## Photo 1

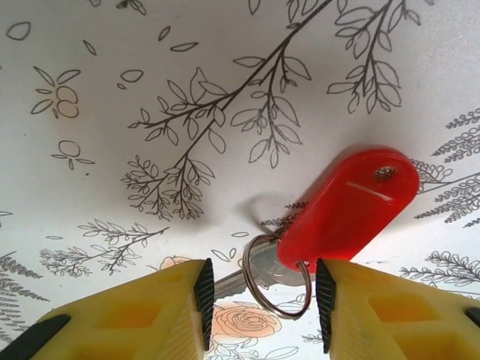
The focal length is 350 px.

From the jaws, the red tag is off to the right as seen in the photo.
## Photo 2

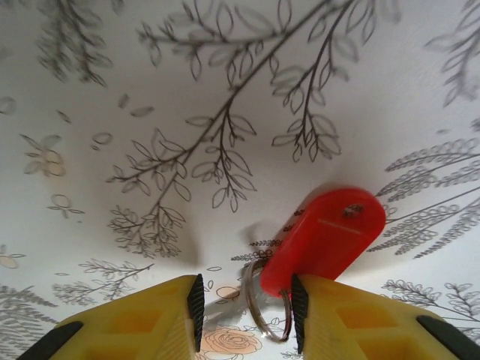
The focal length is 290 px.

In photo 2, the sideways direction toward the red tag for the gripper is right.
